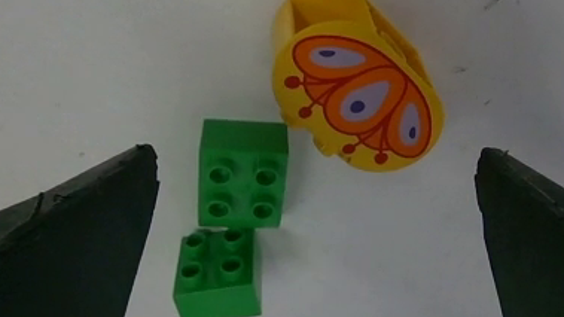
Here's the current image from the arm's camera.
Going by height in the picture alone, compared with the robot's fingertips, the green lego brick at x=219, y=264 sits lower.
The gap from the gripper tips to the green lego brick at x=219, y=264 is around 10.1 centimetres.
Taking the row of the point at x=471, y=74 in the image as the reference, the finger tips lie below it.
